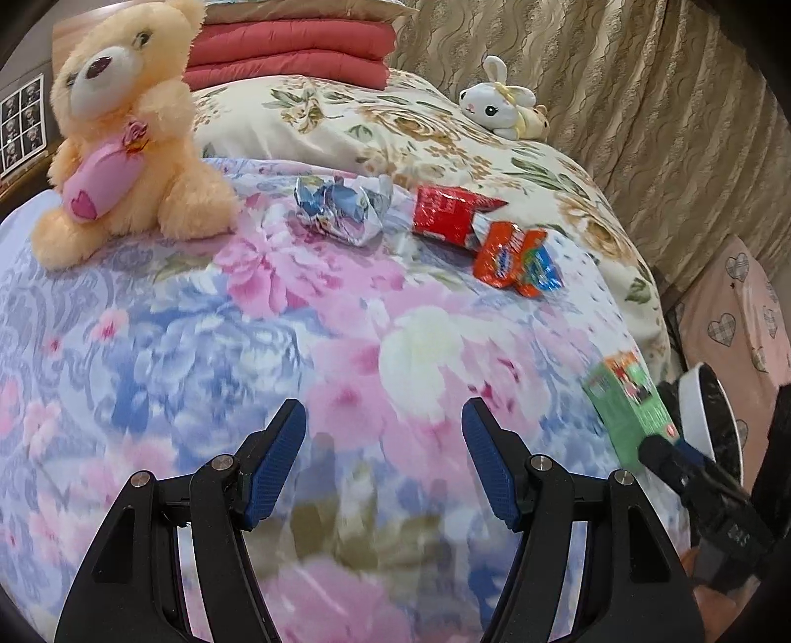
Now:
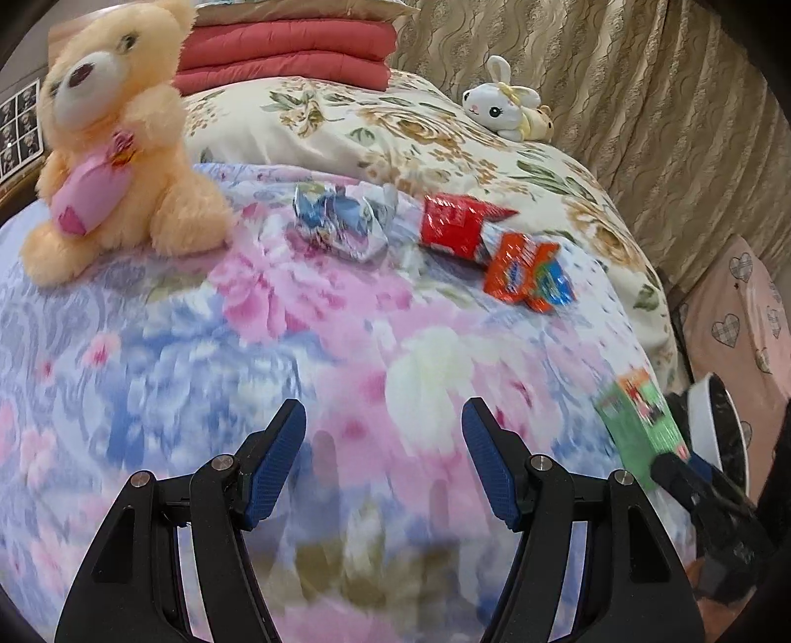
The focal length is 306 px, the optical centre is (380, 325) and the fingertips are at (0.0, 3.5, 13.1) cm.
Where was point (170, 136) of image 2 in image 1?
[180, 128]
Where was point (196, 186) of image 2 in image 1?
[204, 175]
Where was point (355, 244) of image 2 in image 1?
[352, 231]
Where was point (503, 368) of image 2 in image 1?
[491, 346]
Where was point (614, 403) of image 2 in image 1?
[600, 382]
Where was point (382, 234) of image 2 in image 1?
[378, 221]
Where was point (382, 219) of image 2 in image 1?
[377, 208]
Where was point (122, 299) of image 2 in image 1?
[131, 279]
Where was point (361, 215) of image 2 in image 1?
[358, 204]
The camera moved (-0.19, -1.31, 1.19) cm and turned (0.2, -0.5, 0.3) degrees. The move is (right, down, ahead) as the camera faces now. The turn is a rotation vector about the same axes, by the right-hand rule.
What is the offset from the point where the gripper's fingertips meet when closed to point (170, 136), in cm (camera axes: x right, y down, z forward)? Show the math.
In image 1: (180, 128)
Lens distortion: large, but it mostly cancels out here
Without the rotation = (180, 128) rotated by (-0.2, 0.5, -0.3) degrees = (183, 132)
Shift in x = 183 − 170 = 13 px
Pixels from centre = 183 − 380 = -197 px
Depth = (focal length × move right − pixels from centre × move ahead) / shift = (306 × (-0.19) − (-197) × 1.19) / 13 = (-58.14 − (-234.43)) / 13 = 176.29 / 13 = 13.6 cm
Right of the camera ≈ -13.8 cm
Down from the camera ≈ -12.4 cm
From the fingertips = (right, down, depth) − fingertips = (-13.8, -12.4, 13.6) − (0.0, 3.5, 13.1) = (-13.8, -15.9, 0.5) cm
Between the fingers? no
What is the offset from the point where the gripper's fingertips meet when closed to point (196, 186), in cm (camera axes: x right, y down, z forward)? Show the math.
In image 1: (204, 175)
Lens distortion: too large to triangulate
Estimated depth ≈ 16.8 cm
Right of the camera ≈ -12.8 cm
Down from the camera ≈ -9.6 cm
From the fingertips = (right, down, depth) − fingertips = (-12.8, -9.6, 16.8) − (0.0, 3.5, 13.1) = (-12.8, -13.1, 3.7) cm
Between the fingers? no
